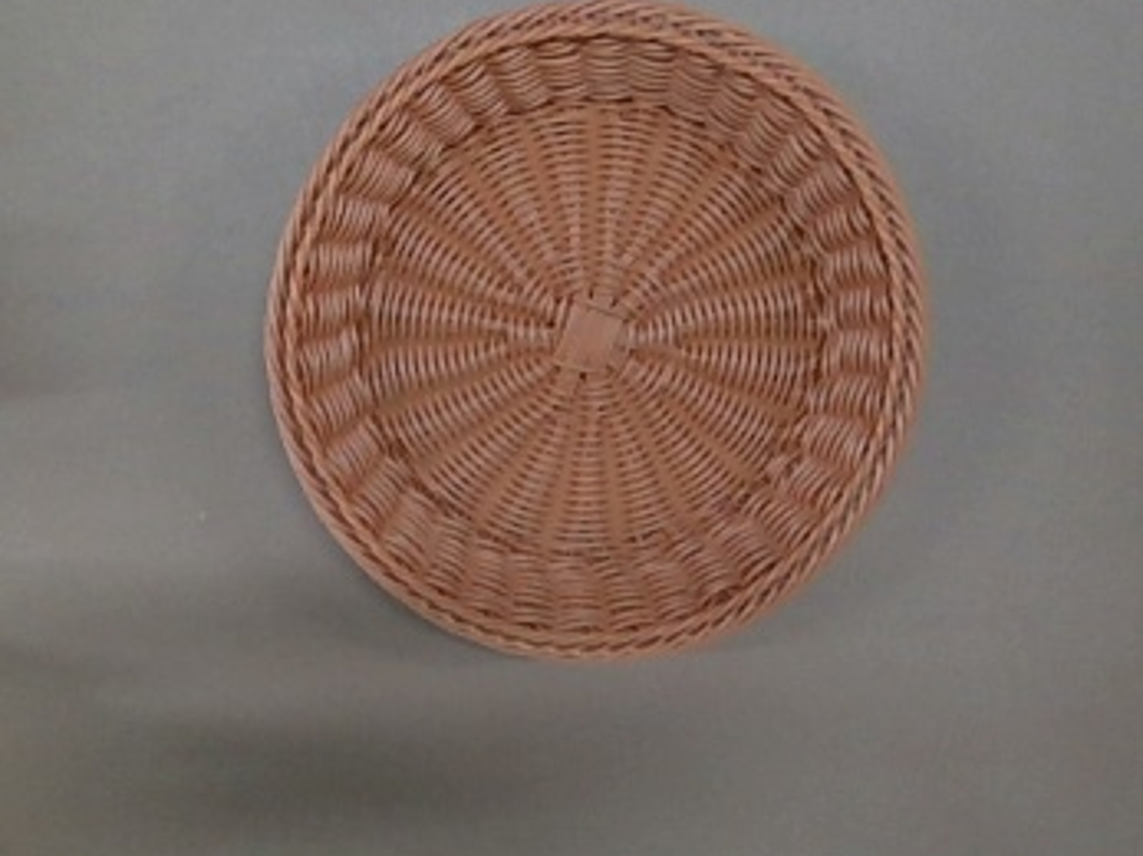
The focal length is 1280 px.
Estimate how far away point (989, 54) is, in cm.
59.9
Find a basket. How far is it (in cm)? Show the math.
Pixel: (601, 304)
Edges: (268, 327), (923, 327)
Size in pixels = 923 - 268 = 655 px
Physical size ≈ 29.0 cm
Depth = focal length · physical size / size in pixels = 1280 · 29.0 / 655 = 56.7 cm
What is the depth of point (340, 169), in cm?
55.5
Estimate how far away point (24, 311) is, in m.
0.620
